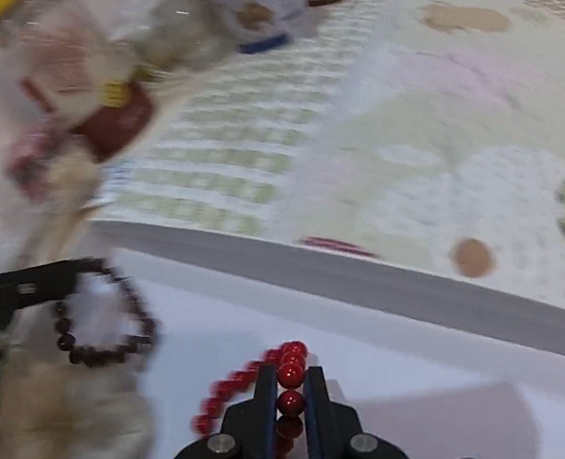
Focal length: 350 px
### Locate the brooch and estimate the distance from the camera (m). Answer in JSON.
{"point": null, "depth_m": null}

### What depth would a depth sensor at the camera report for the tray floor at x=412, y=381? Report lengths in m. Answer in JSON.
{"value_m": 0.123}

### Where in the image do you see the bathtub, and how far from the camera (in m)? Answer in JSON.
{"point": null, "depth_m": null}

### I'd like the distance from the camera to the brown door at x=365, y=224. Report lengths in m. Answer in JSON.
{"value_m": null}

